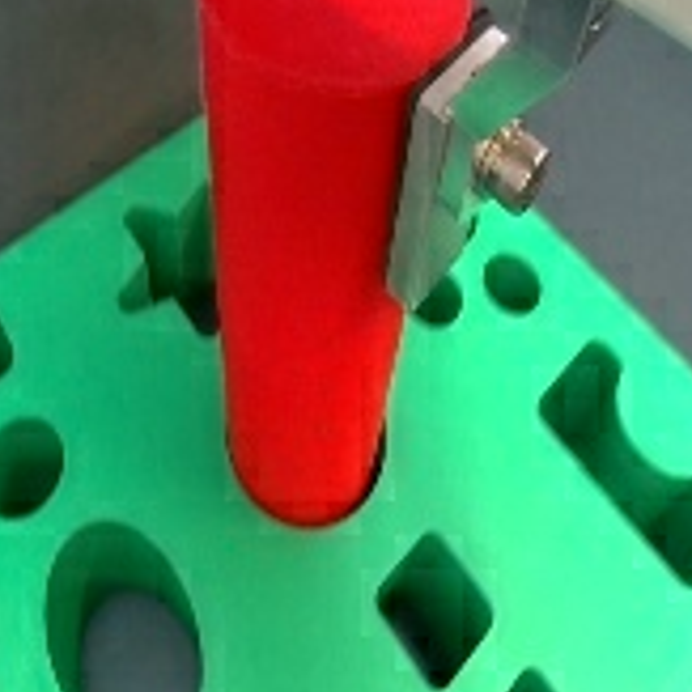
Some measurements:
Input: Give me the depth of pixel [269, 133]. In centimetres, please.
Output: 11.2
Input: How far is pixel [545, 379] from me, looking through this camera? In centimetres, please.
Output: 23.9
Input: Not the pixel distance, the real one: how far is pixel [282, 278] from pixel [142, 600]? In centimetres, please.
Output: 14.2
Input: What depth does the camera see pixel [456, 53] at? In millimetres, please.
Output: 112
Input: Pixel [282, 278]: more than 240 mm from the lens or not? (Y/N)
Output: N
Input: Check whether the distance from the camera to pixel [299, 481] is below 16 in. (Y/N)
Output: Y
